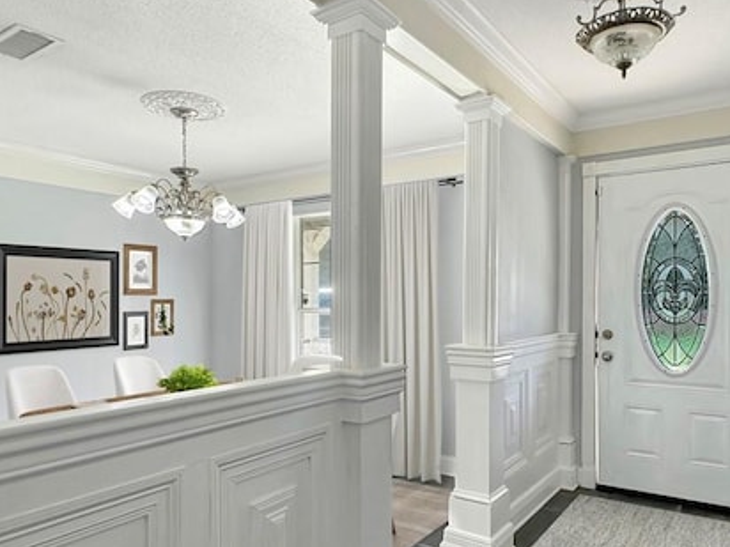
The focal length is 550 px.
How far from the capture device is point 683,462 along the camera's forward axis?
130 inches

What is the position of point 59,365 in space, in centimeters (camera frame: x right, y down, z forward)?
(-248, 76, 462)

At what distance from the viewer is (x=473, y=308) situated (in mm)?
2763

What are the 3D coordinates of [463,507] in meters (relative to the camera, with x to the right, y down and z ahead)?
(0.50, 1.19, 2.74)

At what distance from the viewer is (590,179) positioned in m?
3.68

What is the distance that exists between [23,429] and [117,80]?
2.59 meters

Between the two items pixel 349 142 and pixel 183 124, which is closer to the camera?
pixel 349 142

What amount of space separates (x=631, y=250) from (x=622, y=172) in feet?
1.71

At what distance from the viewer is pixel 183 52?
2803 millimetres

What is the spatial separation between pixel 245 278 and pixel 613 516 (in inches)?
152

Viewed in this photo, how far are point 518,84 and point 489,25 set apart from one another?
557 millimetres

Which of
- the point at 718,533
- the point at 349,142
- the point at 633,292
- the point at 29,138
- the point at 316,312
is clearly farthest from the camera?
the point at 316,312

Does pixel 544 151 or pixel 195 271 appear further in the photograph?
pixel 195 271

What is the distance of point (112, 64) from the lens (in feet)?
9.65

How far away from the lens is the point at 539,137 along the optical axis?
3.32 m

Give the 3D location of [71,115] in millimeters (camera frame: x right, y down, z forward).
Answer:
(-1920, -1034, 3772)

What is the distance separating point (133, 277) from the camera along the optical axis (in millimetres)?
5259

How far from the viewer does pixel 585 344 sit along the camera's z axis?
3656 mm

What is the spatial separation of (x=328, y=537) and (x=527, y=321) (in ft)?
6.29

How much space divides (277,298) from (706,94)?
3852 millimetres

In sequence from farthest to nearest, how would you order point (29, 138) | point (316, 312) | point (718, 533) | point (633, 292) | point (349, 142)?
point (316, 312)
point (29, 138)
point (633, 292)
point (718, 533)
point (349, 142)

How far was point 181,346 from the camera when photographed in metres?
5.71
